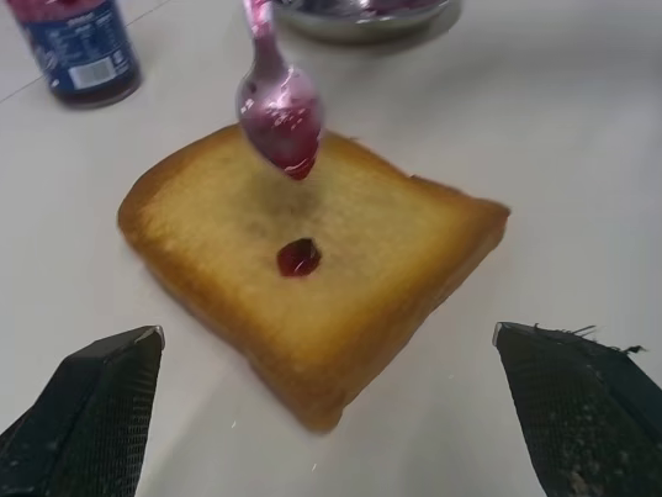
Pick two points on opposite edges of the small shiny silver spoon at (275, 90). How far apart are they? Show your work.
True span ≈ 2.6 cm
Edges: (238, 90), (316, 90)
Span in pixels = 316 − 238 = 78 px
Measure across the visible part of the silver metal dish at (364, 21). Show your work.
True span ≈ 9.4 cm
Edges: (284, 21), (429, 21)
Span in pixels = 429 − 284 = 145 px
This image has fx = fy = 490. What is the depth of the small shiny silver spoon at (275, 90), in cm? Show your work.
Distance = focal length × true span ÷ span in pixels = 490 × 2.6 ÷ 78 = 16.3 cm
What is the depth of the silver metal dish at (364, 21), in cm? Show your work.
Distance = focal length × true span ÷ span in pixels = 490 × 9.4 ÷ 145 = 31.8 cm
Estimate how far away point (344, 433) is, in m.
0.159
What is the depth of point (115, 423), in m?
0.075
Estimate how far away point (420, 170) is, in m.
0.235
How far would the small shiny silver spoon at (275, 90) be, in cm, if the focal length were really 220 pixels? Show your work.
Distance = focal length × true span ÷ span in pixels = 220 × 2.6 ÷ 78 = 7.3 cm
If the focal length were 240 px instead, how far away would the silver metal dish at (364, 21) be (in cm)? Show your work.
Distance = focal length × true span ÷ span in pixels = 240 × 9.4 ÷ 145 = 15.6 cm
